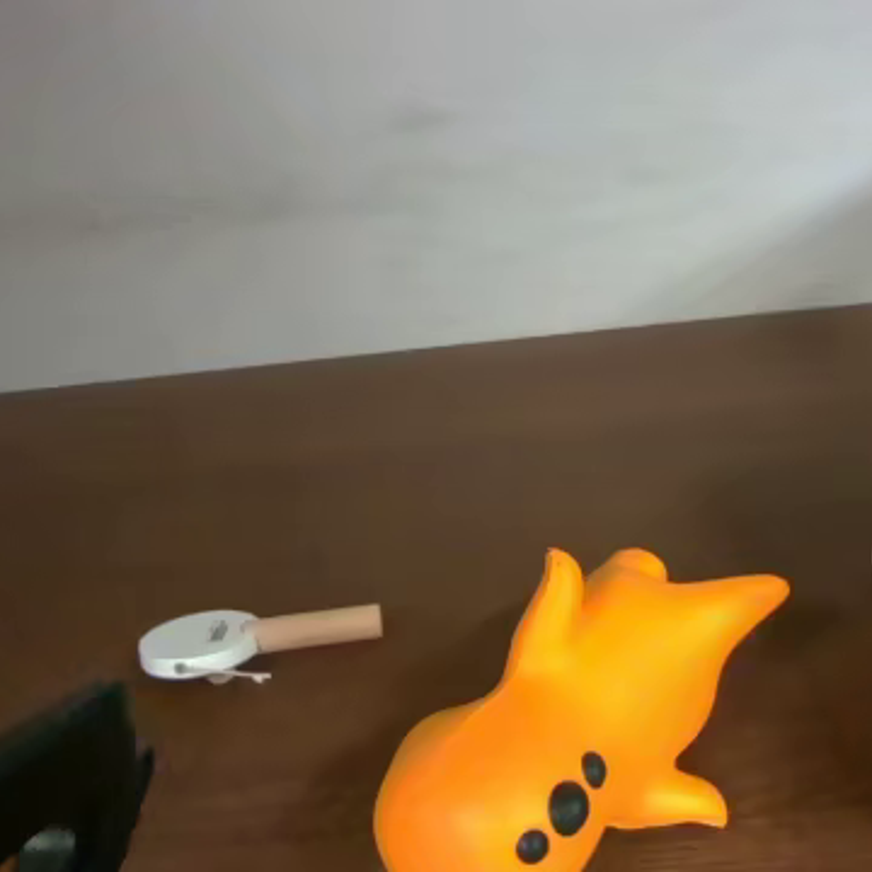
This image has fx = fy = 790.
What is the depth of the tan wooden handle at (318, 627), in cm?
33.2
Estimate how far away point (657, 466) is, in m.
0.448
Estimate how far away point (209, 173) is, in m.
0.551
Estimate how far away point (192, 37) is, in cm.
51.0
